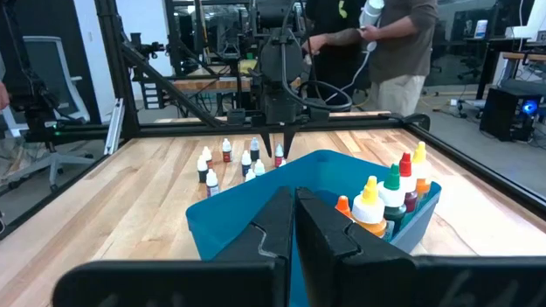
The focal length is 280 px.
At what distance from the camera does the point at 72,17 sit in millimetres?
2889

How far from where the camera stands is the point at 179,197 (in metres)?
0.467

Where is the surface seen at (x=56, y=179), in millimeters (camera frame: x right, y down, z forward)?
(-1921, 233, 2483)

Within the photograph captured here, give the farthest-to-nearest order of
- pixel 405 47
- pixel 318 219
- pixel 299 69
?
pixel 405 47 → pixel 299 69 → pixel 318 219

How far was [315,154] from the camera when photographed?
445 millimetres

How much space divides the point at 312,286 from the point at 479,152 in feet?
10.901

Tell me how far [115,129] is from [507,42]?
15.108 feet

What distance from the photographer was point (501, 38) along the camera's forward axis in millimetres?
3534

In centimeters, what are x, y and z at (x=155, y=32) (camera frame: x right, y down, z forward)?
(-142.2, -146.5, 343.5)

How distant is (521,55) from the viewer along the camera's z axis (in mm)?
3217

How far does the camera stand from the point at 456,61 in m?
4.017

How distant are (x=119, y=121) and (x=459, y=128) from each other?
3901mm

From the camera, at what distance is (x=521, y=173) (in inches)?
90.54

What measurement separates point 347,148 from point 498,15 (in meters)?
4.293

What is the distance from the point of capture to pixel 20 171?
2.513 m

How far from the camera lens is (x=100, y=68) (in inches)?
124.55

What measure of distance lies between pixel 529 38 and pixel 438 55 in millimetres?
964

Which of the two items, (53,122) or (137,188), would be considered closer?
(137,188)

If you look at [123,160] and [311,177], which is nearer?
[311,177]

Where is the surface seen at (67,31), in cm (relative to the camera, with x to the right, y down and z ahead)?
(-212.4, -126.6, 290.4)

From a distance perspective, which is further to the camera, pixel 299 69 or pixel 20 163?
pixel 20 163

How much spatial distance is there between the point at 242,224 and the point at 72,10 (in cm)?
357.0

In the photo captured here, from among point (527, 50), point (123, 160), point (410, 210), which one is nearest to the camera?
point (410, 210)
